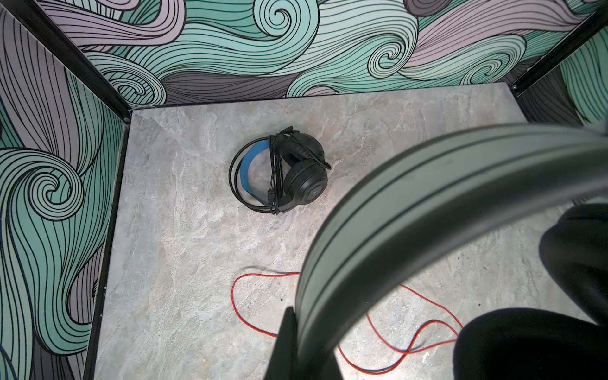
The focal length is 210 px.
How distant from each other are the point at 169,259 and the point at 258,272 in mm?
192

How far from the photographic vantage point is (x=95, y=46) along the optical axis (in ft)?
1.478

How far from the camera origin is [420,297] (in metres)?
0.457

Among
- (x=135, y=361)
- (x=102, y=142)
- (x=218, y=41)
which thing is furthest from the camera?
(x=102, y=142)

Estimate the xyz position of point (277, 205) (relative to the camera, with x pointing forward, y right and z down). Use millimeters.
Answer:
(446, -46, 20)

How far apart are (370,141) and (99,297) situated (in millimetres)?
725

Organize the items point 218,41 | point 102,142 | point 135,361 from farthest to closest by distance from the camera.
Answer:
point 102,142, point 218,41, point 135,361

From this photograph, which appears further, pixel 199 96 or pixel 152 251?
pixel 199 96

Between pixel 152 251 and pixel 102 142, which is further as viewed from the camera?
pixel 102 142

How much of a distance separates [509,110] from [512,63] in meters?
0.129

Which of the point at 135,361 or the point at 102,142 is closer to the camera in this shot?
the point at 135,361

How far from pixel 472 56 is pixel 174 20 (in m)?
0.752

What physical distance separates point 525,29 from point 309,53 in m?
0.548

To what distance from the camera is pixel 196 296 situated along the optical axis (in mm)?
437

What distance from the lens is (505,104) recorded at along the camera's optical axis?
64.3 centimetres

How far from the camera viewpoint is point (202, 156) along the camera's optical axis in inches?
21.20

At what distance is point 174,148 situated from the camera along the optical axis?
1.780 feet

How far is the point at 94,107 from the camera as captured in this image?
510 millimetres

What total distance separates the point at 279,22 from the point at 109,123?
49.2cm

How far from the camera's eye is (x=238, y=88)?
58.9 centimetres

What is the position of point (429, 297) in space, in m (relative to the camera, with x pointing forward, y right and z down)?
(0.457, 0.279, 0.205)

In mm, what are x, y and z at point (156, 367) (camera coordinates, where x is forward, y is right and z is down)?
(396, -266, 299)

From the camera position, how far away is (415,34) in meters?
0.522
